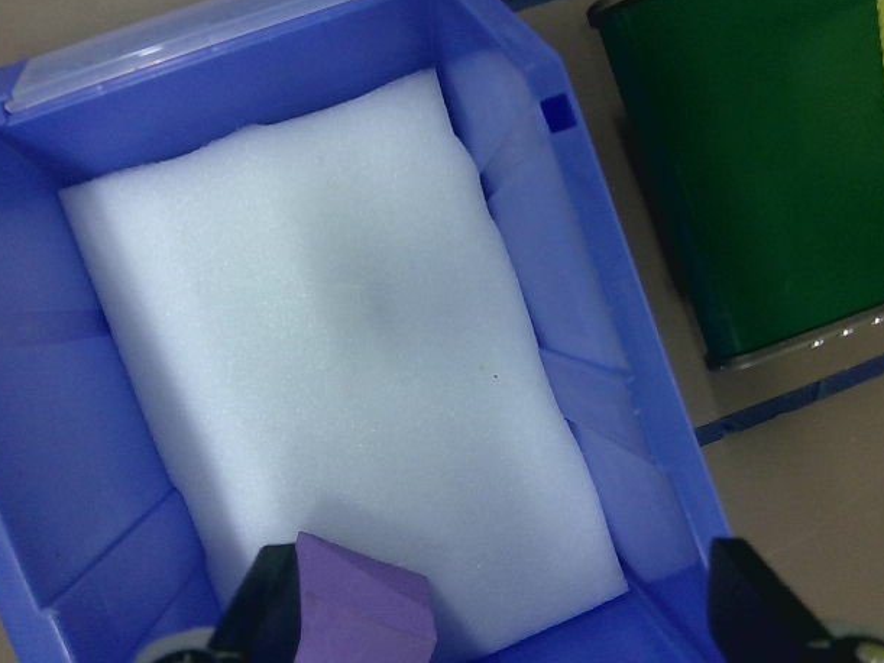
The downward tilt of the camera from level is 85 degrees.
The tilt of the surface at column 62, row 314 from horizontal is 87 degrees.
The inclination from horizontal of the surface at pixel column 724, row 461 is 0 degrees.
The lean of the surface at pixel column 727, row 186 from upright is 86 degrees.
